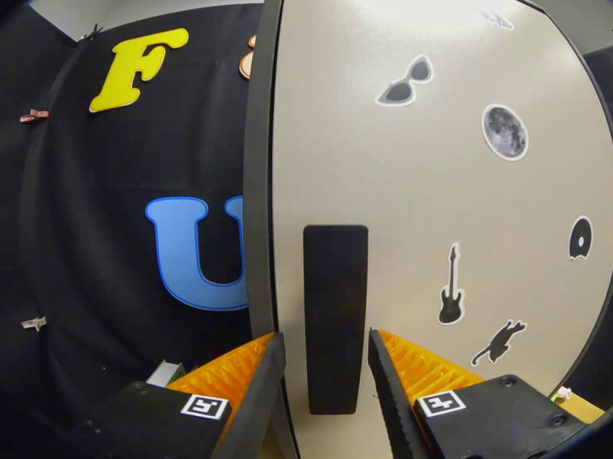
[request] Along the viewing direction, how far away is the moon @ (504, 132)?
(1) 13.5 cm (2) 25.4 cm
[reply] (1) 13.5 cm
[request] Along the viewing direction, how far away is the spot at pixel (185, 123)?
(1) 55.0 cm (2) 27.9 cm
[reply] (1) 55.0 cm
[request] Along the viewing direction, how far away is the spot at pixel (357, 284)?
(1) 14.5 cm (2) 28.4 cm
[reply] (1) 14.5 cm
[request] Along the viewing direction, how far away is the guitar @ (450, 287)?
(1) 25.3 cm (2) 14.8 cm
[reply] (2) 14.8 cm
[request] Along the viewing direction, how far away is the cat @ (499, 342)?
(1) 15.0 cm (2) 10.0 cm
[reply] (1) 15.0 cm
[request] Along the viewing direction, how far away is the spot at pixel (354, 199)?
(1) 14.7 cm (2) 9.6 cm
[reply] (1) 14.7 cm
